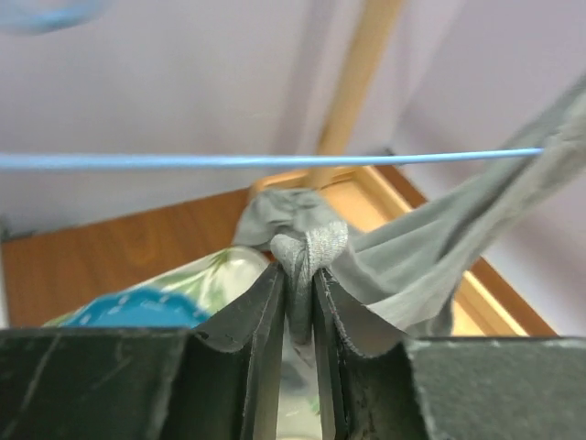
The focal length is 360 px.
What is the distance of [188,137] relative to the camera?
54.8 cm

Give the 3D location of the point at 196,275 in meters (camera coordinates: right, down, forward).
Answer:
(-0.143, 0.069, 0.496)

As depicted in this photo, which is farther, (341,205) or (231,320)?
(341,205)

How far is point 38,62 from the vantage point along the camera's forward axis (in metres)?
0.38

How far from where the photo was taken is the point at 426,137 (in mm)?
760

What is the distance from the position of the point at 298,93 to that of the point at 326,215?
0.22 meters

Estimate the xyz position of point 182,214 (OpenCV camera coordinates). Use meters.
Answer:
(-0.186, -0.017, 0.568)

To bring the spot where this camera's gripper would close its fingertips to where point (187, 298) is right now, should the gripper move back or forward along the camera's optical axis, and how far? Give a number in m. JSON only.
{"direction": "forward", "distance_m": 0.297}

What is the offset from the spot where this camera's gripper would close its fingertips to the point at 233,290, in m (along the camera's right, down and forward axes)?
(-0.091, 0.071, 0.347)

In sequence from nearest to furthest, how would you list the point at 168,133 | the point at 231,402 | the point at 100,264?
the point at 231,402 < the point at 100,264 < the point at 168,133

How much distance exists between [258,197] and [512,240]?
0.47m

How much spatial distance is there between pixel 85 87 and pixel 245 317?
45.0 cm

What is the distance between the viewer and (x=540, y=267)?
623 mm

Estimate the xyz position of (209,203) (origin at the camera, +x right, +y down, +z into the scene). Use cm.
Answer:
(-15.1, -3.7, 59.7)

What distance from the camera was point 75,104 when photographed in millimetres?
428

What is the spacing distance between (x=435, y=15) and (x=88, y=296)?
0.70 metres

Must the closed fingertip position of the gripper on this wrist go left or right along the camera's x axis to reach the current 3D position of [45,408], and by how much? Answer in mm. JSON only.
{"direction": "left", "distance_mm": 20}

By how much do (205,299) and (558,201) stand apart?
570 millimetres

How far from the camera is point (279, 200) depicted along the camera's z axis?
0.53 m

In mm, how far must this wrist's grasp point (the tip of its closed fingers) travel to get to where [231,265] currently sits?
386

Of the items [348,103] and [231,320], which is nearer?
[231,320]

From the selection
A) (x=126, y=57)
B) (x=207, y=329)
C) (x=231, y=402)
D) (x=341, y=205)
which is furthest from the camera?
(x=341, y=205)

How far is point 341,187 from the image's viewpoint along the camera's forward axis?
69.1cm

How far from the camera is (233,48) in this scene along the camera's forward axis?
481 mm

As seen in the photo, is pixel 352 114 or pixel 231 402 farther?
pixel 352 114

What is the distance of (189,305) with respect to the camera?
44.4 cm

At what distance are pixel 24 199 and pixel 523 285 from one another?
809 mm
